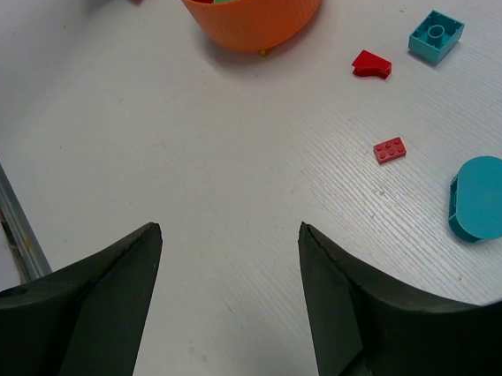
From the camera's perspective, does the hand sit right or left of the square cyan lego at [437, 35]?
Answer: left
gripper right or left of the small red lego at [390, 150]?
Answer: left
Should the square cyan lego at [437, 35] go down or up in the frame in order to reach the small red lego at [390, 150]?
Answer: down
